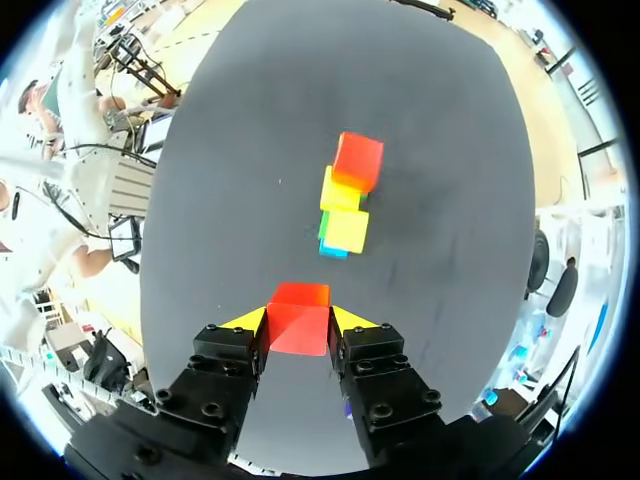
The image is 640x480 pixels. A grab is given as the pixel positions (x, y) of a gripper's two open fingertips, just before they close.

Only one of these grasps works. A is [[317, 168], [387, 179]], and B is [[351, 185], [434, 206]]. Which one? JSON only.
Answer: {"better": "A", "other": "finger_hits_object"}

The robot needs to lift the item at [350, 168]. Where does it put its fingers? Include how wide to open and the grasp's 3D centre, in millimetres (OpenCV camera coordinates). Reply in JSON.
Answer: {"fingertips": [[321, 162], [385, 181]], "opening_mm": 53, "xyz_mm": [38, -48, 158]}

